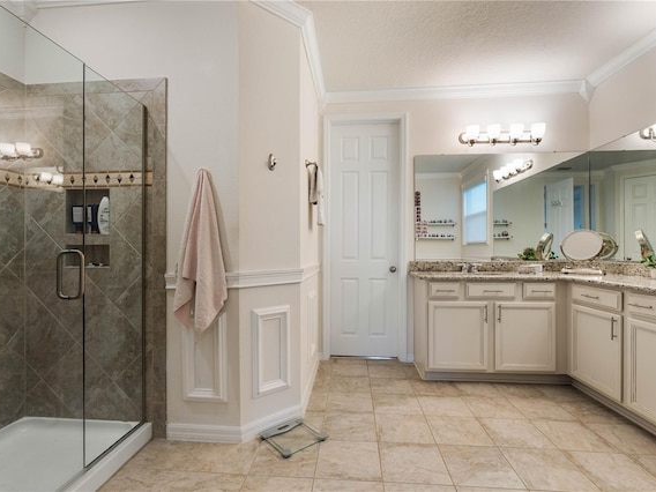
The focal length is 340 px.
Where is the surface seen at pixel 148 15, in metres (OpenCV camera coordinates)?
(-1.09, -1.40, 2.03)

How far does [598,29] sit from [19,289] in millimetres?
4290

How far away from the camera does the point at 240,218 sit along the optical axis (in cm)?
199

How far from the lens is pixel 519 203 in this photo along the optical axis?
333cm

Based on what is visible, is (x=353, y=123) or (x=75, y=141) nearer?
(x=75, y=141)

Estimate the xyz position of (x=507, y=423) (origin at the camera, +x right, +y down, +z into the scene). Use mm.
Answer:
(1178, 1164, 2238)

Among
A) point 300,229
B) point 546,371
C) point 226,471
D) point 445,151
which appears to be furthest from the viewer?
point 445,151

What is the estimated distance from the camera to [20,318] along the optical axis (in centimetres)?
197

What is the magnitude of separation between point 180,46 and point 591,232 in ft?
11.9

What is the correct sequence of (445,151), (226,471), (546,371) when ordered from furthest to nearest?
1. (445,151)
2. (546,371)
3. (226,471)

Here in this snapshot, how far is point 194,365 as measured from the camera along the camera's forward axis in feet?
6.57

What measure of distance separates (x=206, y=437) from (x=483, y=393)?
2093mm

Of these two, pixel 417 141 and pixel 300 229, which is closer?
pixel 300 229

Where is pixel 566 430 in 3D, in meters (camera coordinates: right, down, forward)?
(1.51, 1.17, 2.16)

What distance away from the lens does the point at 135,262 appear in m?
2.03

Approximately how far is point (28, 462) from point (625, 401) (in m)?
3.49

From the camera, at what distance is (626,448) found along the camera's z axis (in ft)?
6.46

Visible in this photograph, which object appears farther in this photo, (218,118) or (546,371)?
(546,371)

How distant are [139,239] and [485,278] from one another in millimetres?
2615

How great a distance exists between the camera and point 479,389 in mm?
2784

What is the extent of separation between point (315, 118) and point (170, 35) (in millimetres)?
1428

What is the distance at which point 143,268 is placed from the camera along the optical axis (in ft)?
6.67

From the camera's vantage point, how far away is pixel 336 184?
352 cm
